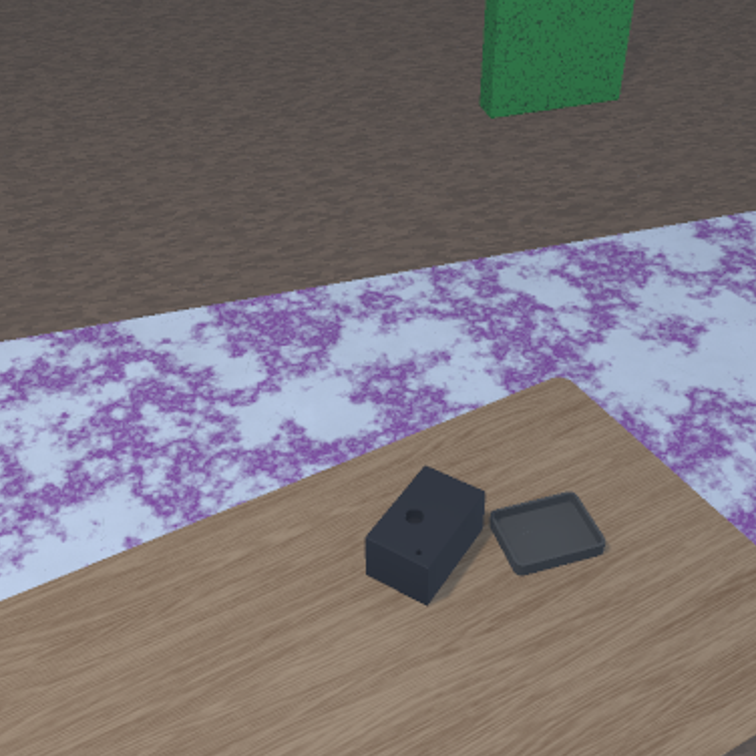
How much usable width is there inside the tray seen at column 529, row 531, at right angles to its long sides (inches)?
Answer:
Approximately 2.0 in
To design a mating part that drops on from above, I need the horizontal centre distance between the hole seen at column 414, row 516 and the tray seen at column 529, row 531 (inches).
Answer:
Approximately 3.9 in
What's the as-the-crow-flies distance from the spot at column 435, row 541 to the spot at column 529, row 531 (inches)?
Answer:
Approximately 3.7 in
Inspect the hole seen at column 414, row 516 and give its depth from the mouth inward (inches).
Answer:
Approximately 0.3 in
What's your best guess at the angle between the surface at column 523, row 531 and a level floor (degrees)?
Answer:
Approximately 0 deg
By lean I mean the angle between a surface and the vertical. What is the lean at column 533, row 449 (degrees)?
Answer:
Approximately 90 deg
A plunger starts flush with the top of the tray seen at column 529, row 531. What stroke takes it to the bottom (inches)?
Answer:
Approximately 0.4 in
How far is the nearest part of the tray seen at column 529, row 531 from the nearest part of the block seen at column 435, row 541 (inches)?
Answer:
Approximately 0.2 in
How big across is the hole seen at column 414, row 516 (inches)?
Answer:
Approximately 0.5 in
